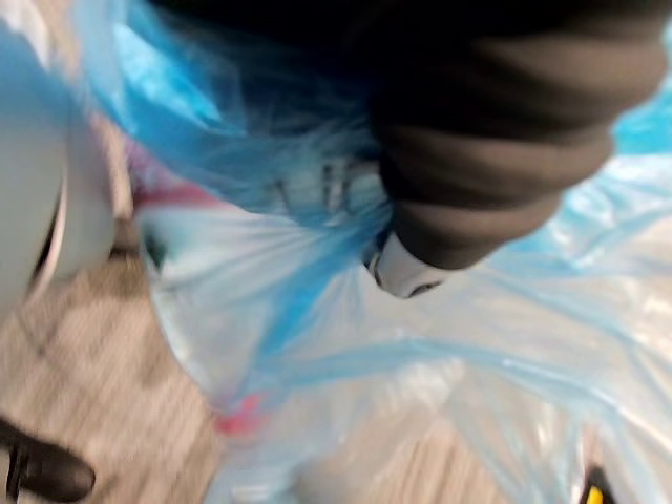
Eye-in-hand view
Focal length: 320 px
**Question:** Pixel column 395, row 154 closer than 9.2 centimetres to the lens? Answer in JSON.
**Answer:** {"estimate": true}

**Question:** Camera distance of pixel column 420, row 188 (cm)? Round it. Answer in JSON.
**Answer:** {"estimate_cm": 7}

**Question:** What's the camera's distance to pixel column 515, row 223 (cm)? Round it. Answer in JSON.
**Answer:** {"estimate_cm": 7}

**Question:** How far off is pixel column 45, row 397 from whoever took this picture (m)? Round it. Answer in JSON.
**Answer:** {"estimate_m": 0.49}

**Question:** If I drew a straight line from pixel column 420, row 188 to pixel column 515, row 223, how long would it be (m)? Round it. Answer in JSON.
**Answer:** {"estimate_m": 0.02}

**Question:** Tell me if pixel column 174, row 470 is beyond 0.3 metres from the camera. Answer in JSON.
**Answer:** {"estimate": true}

